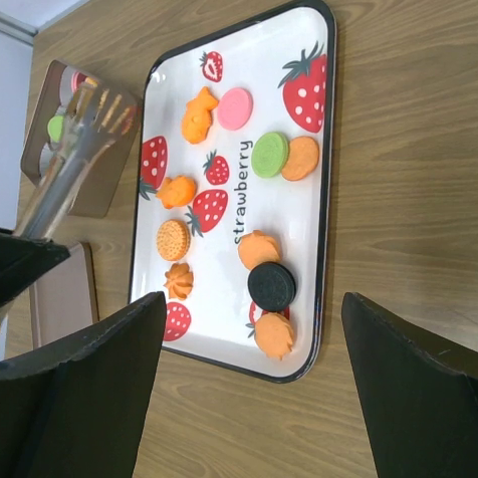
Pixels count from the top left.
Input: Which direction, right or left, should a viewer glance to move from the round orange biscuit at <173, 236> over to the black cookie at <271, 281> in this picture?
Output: right
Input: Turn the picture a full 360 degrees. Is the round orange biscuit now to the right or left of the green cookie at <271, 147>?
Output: left
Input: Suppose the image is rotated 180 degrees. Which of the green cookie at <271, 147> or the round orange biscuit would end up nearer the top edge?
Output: the round orange biscuit
